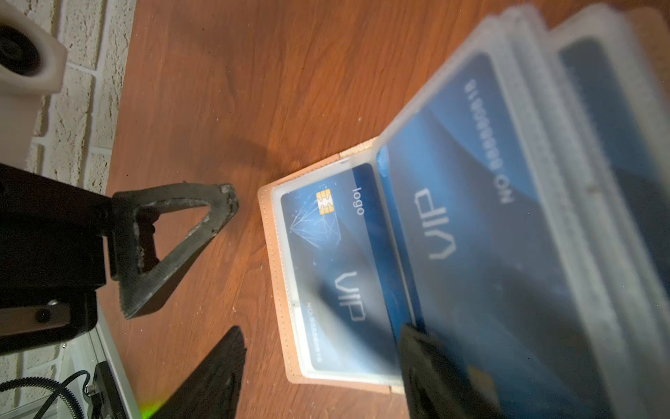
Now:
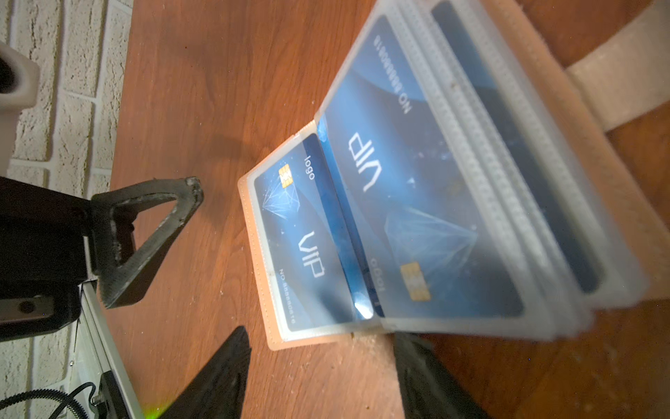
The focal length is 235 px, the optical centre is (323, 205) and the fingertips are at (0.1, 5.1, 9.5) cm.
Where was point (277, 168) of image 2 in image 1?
[314, 191]
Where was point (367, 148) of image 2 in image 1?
[439, 214]
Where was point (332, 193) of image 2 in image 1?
[386, 238]
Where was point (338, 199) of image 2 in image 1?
[393, 249]
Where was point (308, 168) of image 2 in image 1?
[357, 201]
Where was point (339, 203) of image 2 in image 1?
[394, 254]
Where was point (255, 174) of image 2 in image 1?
[283, 189]
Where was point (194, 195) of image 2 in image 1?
[229, 204]
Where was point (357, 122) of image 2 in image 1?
[429, 175]
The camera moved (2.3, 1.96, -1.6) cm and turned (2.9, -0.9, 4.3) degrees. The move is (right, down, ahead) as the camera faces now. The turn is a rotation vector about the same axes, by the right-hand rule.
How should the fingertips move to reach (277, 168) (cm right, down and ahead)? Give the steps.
Same point in image 1: (314, 191)
Lens distortion: small
With the camera's turn undone = (314, 191) rotated by (-2.9, 0.9, -4.3) degrees = (317, 203)
Parallax in x = 317 − 277 = 40 px
Pixels from centre = 317 − 323 = -6 px
Depth = (focal length × move right − pixels from centre × move ahead) ÷ parallax = (235 × 2.3 − (-6) × (-1.6)) ÷ 40 = (540.5 − 9.6) ÷ 40 = 530.9 ÷ 40 = 13.3 cm
Right of the camera ≈ -2.6 cm
Down from the camera ≈ -1.9 cm
From the fingertips = (right, down, depth) − fingertips = (-2.6, -1.9, 13.3) − (0.1, 5.1, 9.5) = (-2.7, -7.0, 3.8) cm
Between the fingers? no
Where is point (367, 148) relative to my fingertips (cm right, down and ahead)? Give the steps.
Same point in image 1: (439, 214)
Lens distortion: small
With the camera's turn undone = (439, 214) rotated by (-2.9, 0.9, -4.3) degrees = (445, 217)
Parallax in x = 445 − 367 = 78 px
Pixels from centre = 445 − 323 = 122 px
Depth = (focal length × move right − pixels from centre × move ahead) ÷ parallax = (235 × 2.3 − 122 × (-1.6)) ÷ 78 = (540.5 − (-195.2)) ÷ 78 = 735.7 ÷ 78 = 9.4 cm
Right of the camera = (x − centre x) × depth ÷ focal length = (367 − 323) × 9.4 ÷ 235 = 1.8 cm
Down from the camera = (y − centre y) × depth ÷ focal length = (148 − 205) × 9.4 ÷ 235 = -2.3 cm
From the fingertips = (right, down, depth) − fingertips = (1.8, -2.3, 9.4) − (0.1, 5.1, 9.5) = (1.7, -7.4, -0.1) cm
Between the fingers? no
